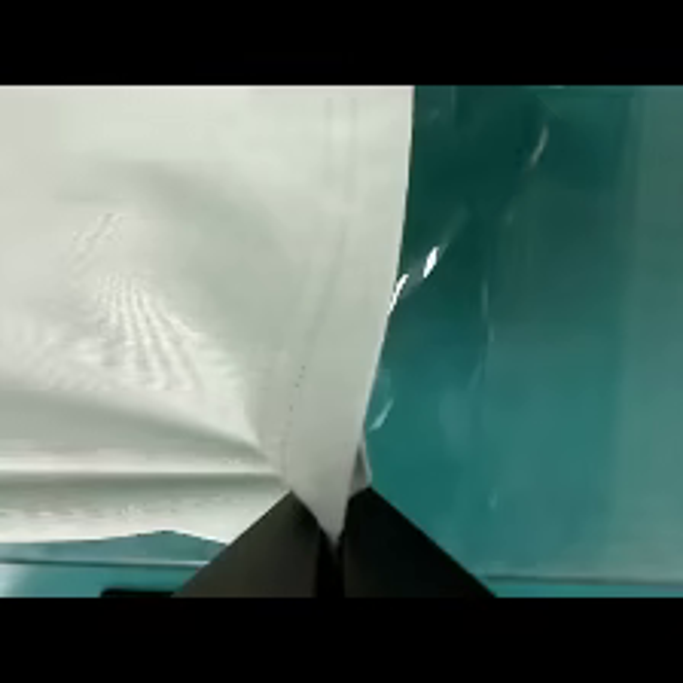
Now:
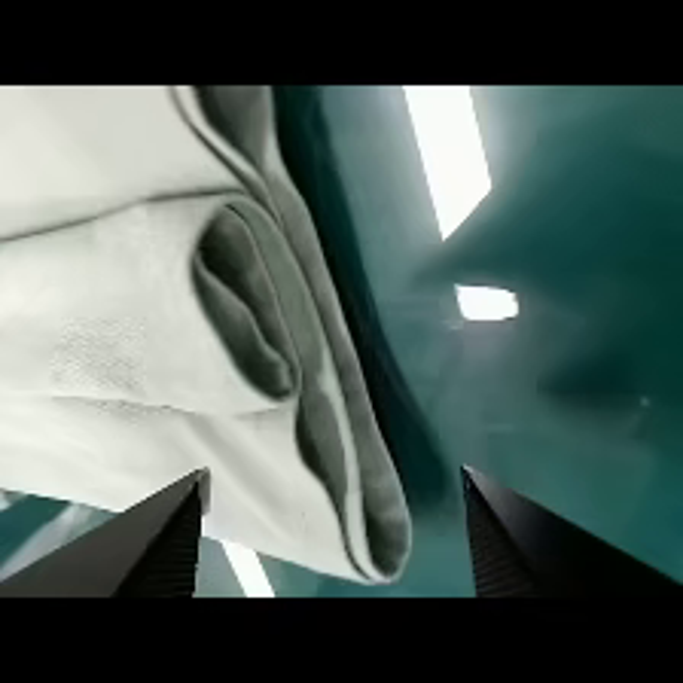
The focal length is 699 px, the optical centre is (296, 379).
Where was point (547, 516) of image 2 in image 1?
on the gripper
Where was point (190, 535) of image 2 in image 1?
on the gripper
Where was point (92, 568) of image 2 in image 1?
on the gripper
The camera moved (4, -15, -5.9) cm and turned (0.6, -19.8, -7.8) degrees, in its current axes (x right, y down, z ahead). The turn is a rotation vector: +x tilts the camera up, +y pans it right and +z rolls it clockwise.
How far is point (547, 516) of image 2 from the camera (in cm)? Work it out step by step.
In image 1: it moves with the camera, so can't triangulate
Depth: about 13.3 cm
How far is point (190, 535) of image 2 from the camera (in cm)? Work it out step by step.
In image 1: it moves with the camera, so can't triangulate
Depth: about 15.2 cm
